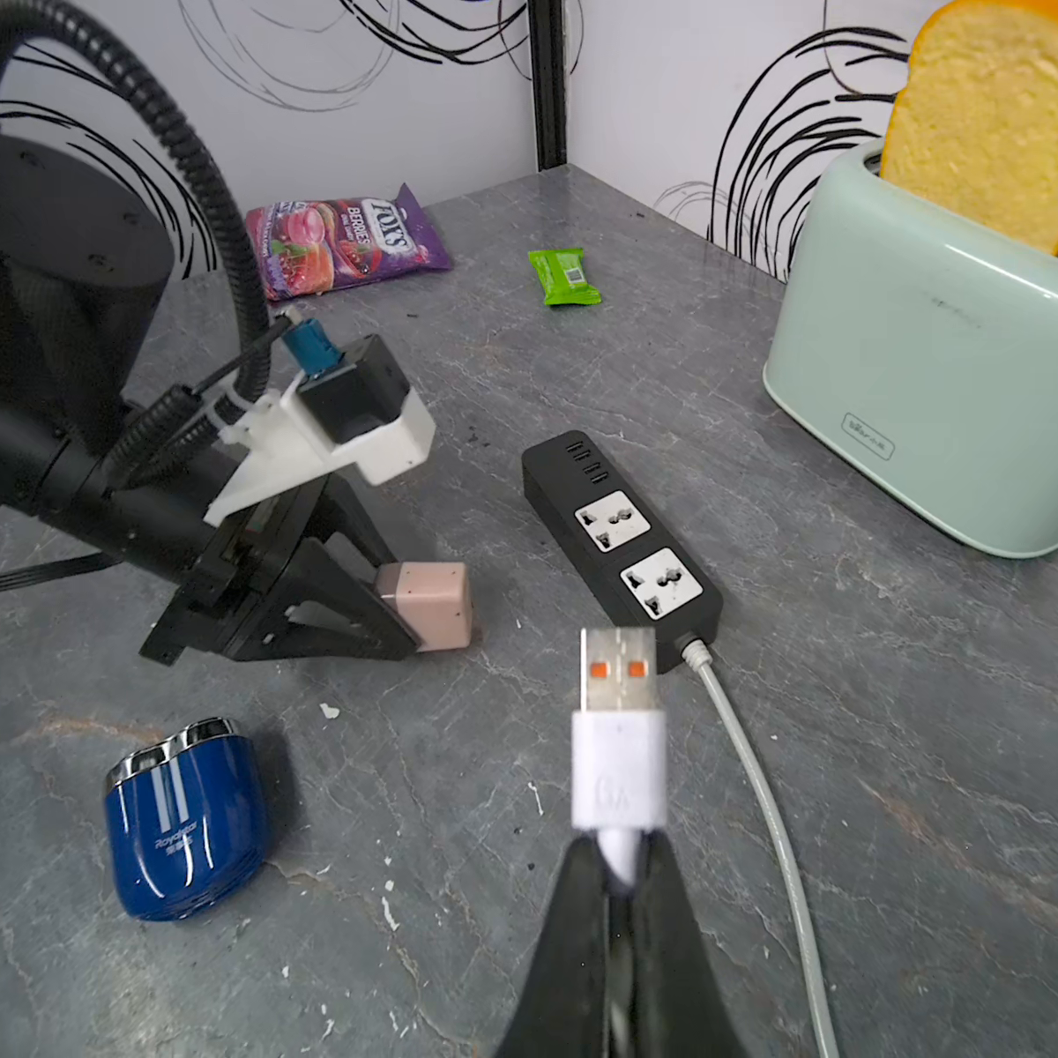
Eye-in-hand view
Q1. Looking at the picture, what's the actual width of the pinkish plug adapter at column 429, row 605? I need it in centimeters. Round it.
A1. roughly 4 cm

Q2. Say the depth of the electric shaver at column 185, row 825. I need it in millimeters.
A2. roughly 241 mm

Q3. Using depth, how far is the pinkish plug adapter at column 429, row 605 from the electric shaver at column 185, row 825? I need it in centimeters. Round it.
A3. roughly 13 cm

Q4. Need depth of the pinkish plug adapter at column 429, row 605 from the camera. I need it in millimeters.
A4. roughly 295 mm

